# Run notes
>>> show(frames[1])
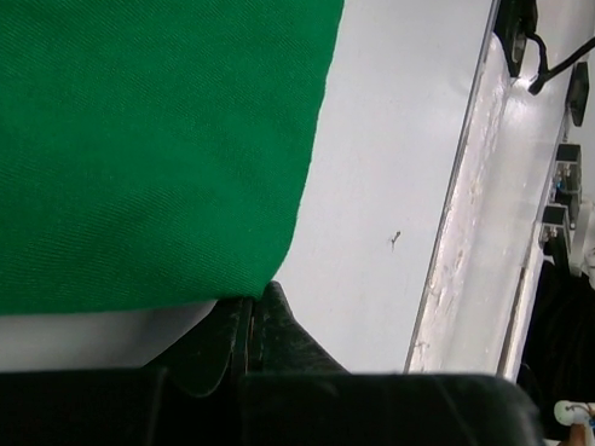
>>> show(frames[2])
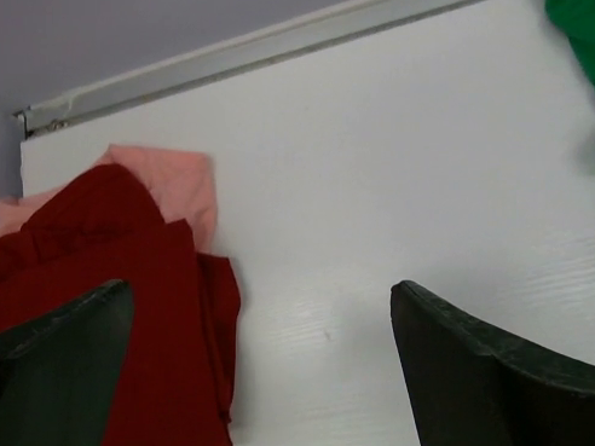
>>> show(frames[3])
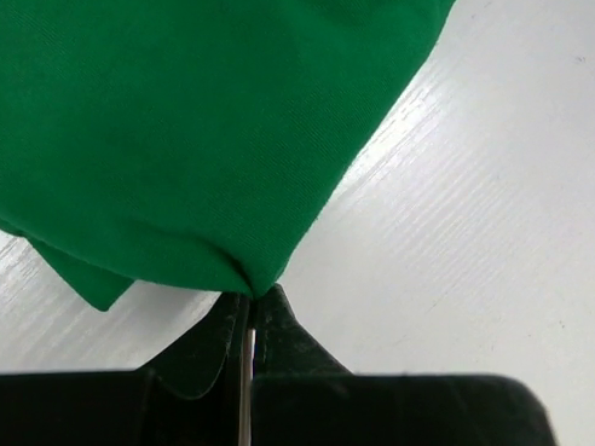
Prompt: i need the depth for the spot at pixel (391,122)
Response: 17.7 centimetres.

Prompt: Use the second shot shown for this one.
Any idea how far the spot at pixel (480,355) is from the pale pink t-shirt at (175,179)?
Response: 36.1 centimetres.

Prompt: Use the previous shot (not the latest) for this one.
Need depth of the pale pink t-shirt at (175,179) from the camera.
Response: 41.2 centimetres.

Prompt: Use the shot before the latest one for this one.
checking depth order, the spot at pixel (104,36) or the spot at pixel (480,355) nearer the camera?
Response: The spot at pixel (480,355).

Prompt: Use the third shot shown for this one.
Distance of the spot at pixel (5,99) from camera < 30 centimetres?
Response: Yep.

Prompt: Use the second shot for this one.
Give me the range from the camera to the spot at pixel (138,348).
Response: 33.9 centimetres.

